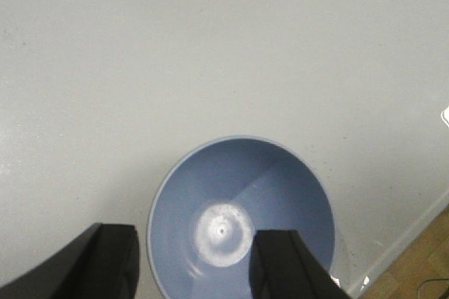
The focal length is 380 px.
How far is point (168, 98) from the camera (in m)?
0.342
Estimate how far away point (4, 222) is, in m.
0.301
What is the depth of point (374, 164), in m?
0.353
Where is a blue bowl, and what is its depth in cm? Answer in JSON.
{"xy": [239, 186], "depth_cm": 30.4}
